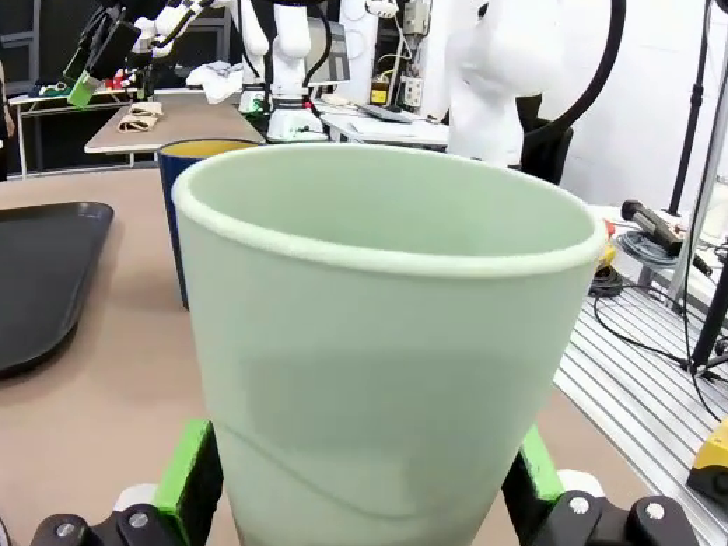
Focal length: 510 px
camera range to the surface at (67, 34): 361cm
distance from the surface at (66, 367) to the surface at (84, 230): 25cm
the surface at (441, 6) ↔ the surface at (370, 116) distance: 285cm
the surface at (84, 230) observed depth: 48cm
